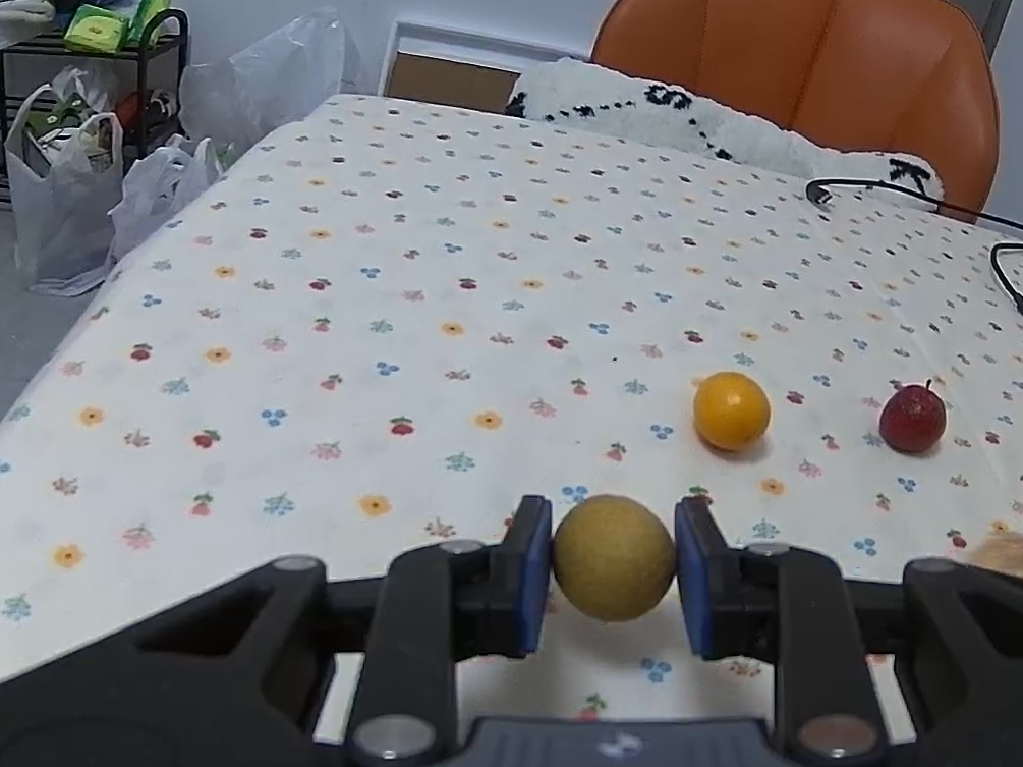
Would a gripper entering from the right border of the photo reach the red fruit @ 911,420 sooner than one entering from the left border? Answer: Yes
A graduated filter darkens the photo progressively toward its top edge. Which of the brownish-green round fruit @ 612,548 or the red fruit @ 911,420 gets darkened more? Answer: The red fruit
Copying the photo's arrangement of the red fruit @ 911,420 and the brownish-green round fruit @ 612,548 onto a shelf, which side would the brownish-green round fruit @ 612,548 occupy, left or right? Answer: Left
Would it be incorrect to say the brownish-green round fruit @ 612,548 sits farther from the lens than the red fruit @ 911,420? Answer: Yes
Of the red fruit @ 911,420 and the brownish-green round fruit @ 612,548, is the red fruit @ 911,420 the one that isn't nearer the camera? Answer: Yes
